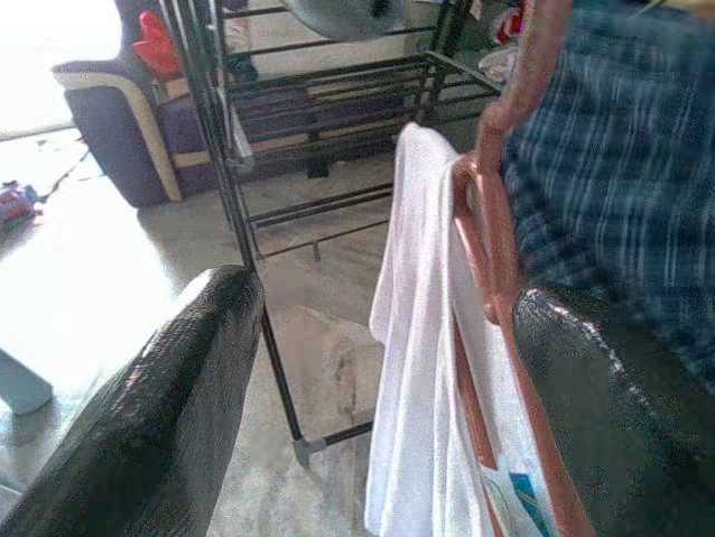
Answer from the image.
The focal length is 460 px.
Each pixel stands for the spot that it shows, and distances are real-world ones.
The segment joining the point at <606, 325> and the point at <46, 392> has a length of 1149 mm.
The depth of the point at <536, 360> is 92 mm.
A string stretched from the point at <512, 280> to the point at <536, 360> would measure 82 mm.
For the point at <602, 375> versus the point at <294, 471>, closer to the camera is the point at <602, 375>.
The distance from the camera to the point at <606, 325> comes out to 75 mm.
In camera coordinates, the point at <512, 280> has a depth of 170 mm.
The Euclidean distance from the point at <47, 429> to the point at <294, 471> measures 522 mm.
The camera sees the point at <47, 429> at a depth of 920 mm.
